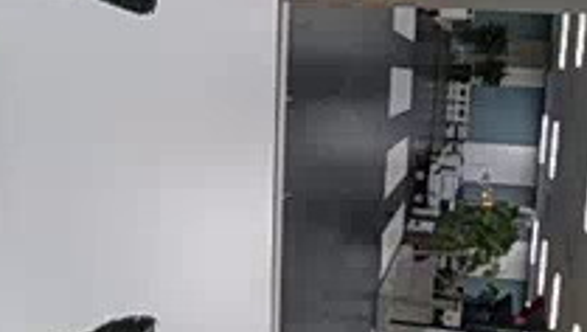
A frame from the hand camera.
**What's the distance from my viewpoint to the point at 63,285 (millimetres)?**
317

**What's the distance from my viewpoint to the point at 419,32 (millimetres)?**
8908

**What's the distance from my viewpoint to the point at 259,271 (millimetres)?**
568

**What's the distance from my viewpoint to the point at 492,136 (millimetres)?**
10732

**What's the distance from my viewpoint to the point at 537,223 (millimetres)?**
10177

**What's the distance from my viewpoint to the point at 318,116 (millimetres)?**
3968

